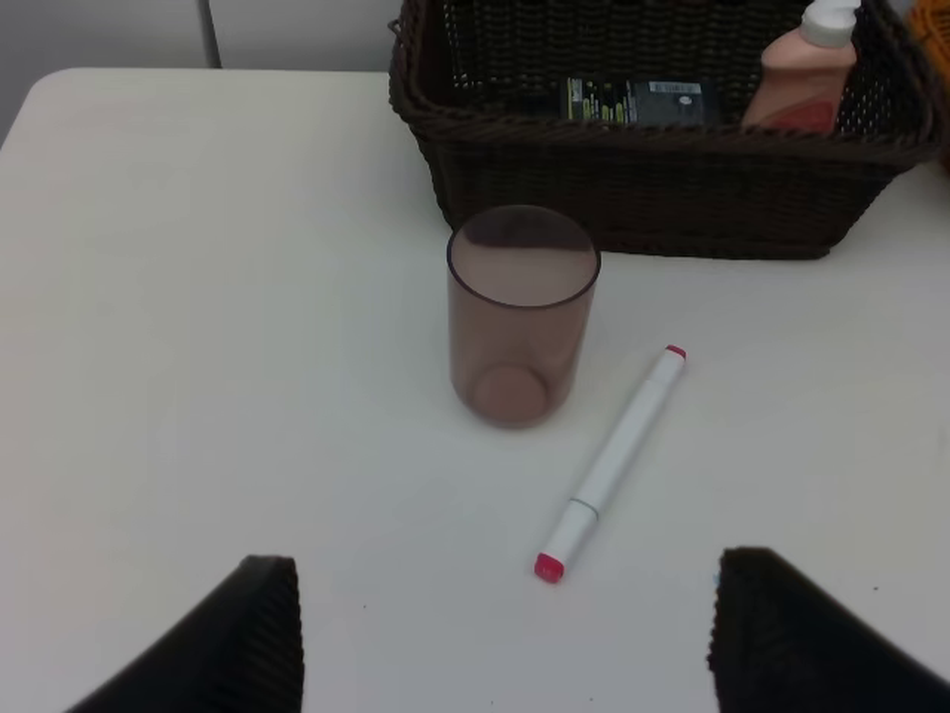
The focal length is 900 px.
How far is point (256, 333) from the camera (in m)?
0.493
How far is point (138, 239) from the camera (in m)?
0.535
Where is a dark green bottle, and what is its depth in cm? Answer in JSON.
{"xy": [640, 100], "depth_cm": 56.2}
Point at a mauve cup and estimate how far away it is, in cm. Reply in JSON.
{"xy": [523, 317], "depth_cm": 38.4}
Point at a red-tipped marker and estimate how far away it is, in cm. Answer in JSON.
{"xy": [618, 459], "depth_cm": 43.4}
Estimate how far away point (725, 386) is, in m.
0.483
